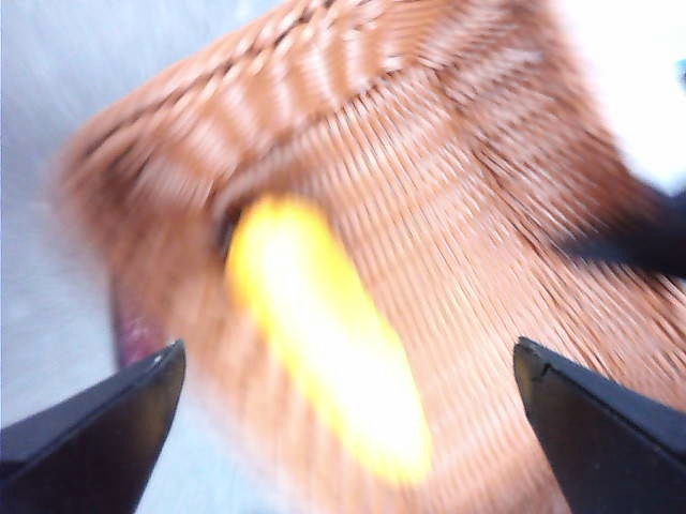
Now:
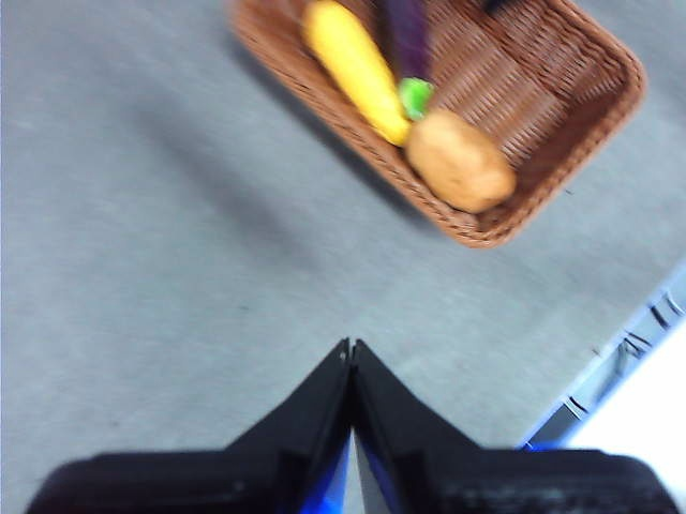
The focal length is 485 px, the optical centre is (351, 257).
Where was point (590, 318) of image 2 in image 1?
out of view
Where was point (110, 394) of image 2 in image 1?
out of view
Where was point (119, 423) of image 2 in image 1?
out of view
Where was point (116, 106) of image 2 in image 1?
out of view
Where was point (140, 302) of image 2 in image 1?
out of view
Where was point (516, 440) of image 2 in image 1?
out of view
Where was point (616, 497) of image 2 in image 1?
on the gripper
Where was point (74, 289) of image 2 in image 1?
out of view
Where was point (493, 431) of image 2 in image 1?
out of view
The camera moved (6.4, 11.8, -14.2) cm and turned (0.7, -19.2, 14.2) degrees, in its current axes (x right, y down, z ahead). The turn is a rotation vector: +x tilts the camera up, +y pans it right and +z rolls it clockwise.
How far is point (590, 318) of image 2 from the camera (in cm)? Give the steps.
In image 1: out of view, so can't triangulate
Estimated depth ≈ 46.2 cm
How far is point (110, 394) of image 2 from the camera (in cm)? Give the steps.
In image 1: out of view, so can't triangulate
Estimated depth ≈ 42.9 cm
